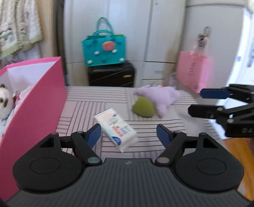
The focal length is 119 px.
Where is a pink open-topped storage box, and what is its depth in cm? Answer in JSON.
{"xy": [38, 102], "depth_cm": 13.7}
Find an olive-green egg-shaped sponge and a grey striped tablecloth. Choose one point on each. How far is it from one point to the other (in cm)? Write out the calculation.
Olive-green egg-shaped sponge: pixel (143, 107), depth ~ 25.3 cm
Grey striped tablecloth: pixel (82, 111), depth ~ 25.7 cm
Offset in the image plane ~ 13.8 cm
Depth offset = 25.7 - 25.3 = 0.4 cm
Total distance = sqrt(offset in the image plane**2 + depth offset**2) = sqrt(13.8**2 + 0.4**2) = 13.8 cm
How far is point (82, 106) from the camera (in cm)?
26.9
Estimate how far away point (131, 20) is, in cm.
80.3
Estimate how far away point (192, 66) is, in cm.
78.1
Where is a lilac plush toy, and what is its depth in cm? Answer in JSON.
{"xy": [160, 97], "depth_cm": 28.1}
